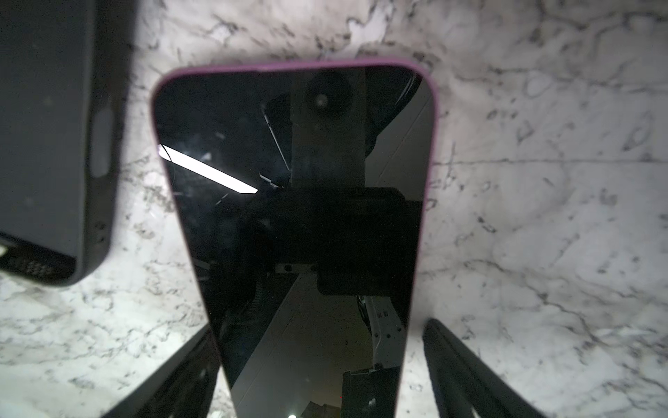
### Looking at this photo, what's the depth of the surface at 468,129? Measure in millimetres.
Roughly 68 mm.

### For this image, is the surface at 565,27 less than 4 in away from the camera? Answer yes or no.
Yes.

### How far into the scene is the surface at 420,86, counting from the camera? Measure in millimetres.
Close to 63 mm.

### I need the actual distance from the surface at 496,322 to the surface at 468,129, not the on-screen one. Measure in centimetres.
They're about 7.6 cm apart.

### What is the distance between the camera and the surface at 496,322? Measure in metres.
The depth is 0.094 m.

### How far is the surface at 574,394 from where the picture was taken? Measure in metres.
It's about 0.109 m away.

